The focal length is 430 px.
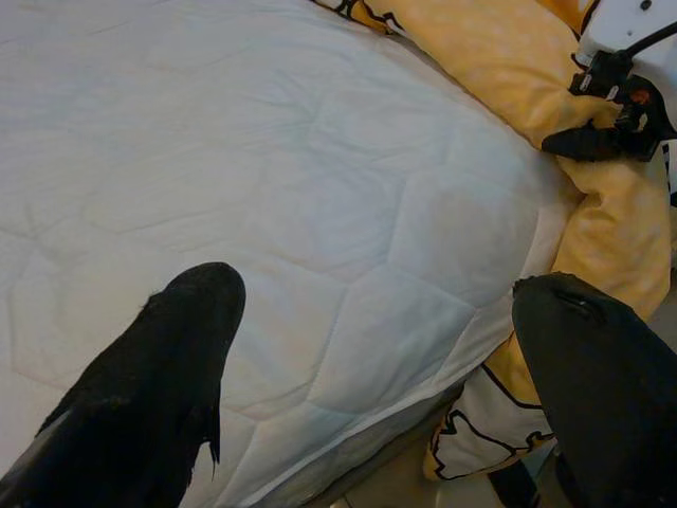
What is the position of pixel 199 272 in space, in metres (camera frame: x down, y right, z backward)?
(0.004, -0.032, -0.093)

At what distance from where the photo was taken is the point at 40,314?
11.30 inches

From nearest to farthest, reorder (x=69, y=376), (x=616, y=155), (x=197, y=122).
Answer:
(x=69, y=376) → (x=616, y=155) → (x=197, y=122)

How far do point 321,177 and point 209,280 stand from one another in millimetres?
275

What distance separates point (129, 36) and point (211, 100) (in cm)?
14.8

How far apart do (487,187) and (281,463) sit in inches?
10.82

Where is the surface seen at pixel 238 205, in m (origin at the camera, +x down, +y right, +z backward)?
(-0.039, -0.085, -0.338)

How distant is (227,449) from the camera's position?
0.284 metres

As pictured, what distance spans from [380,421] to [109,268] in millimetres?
241

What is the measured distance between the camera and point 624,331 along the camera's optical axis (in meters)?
0.070

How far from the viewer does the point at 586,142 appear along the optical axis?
0.333 metres

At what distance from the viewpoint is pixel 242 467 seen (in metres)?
0.292

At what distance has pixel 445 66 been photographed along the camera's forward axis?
40.9 cm

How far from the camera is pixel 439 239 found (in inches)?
13.56

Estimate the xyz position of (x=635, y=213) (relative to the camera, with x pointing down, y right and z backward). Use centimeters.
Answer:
(-3.3, 22.0, -32.6)

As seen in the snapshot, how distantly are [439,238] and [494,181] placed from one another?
3.13 inches

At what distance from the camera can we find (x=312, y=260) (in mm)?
320

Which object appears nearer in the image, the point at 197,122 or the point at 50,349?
the point at 50,349

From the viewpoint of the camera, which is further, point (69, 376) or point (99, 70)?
point (99, 70)

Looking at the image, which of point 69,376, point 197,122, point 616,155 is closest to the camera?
point 69,376

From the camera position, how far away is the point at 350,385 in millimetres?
318

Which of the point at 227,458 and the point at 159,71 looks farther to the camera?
the point at 159,71

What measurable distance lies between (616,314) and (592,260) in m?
0.305
